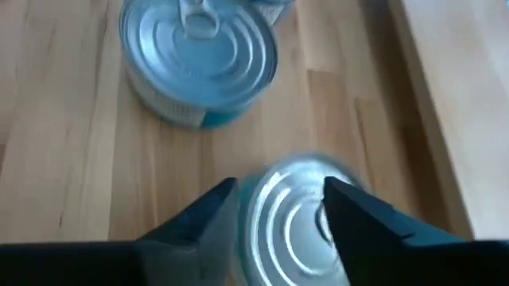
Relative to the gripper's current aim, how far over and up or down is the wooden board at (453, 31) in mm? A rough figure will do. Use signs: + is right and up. (+163, +69)
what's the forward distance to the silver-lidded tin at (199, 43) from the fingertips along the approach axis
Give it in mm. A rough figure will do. 54
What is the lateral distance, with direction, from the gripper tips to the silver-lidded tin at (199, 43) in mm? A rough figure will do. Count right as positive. -44
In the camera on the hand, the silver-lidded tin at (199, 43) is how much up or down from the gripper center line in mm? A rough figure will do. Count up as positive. +57
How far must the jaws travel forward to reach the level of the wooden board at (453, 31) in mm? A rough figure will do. 155
